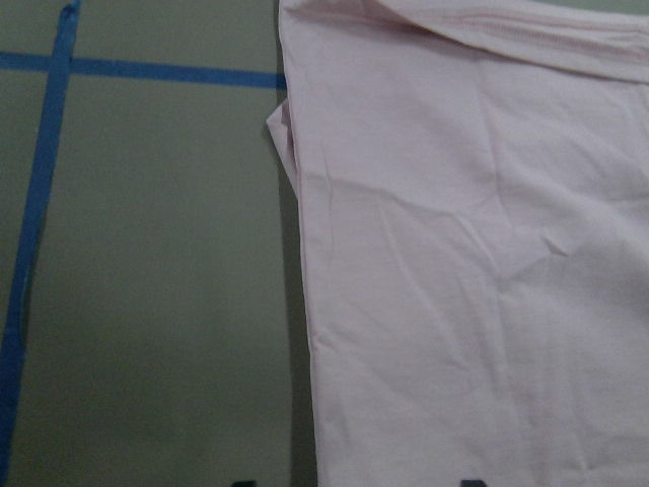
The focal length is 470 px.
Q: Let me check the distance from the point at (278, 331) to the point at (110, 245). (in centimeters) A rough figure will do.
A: roughly 9 cm
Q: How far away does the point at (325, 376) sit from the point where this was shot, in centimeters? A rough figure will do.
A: It's roughly 22 cm from the lens.
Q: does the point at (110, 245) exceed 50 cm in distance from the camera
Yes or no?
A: no
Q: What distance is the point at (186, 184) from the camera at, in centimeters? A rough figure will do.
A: Roughly 23 cm from the viewpoint.
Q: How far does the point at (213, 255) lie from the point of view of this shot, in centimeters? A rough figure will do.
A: The point at (213, 255) sits about 22 cm away.
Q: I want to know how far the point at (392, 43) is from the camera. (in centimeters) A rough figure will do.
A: It's about 27 cm away.
